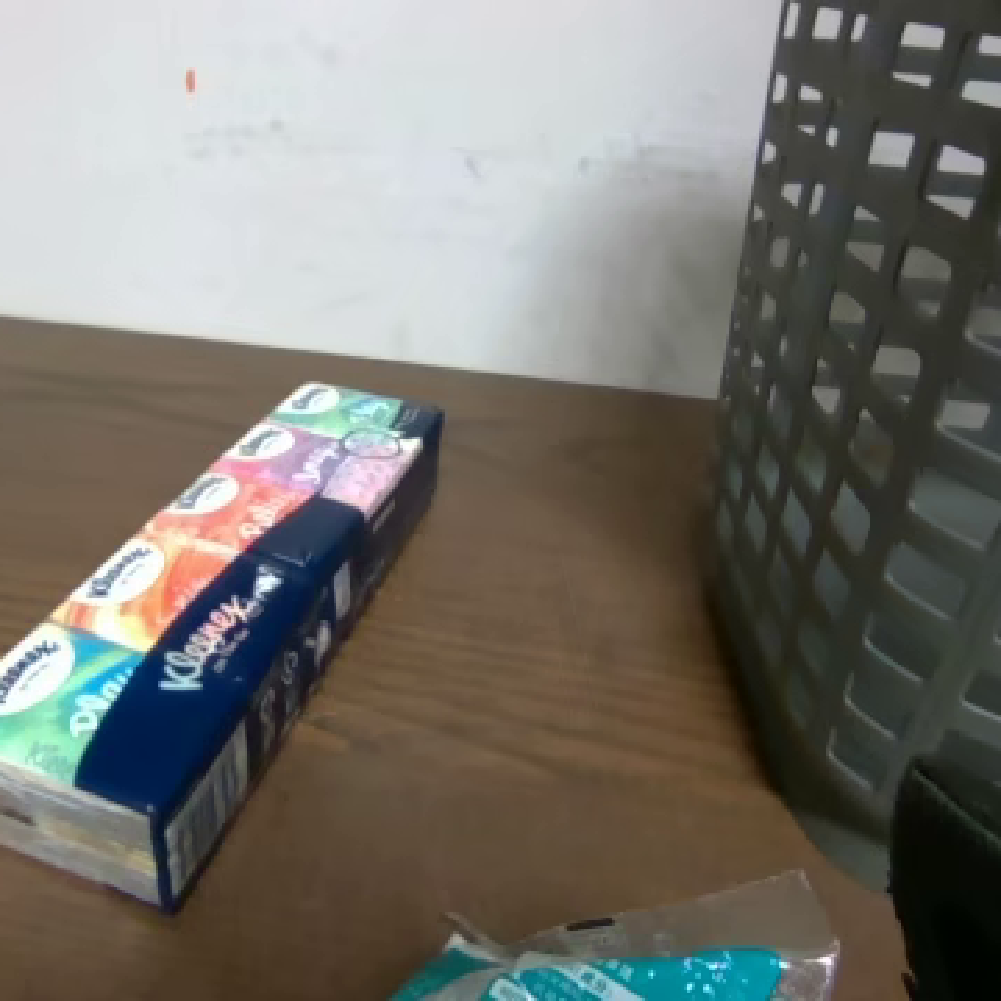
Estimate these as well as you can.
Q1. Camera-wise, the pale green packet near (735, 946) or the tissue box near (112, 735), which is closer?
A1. pale green packet

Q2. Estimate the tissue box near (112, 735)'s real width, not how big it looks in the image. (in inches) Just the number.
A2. 3.4

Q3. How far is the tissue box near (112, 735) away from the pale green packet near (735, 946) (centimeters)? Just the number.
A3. 16.5

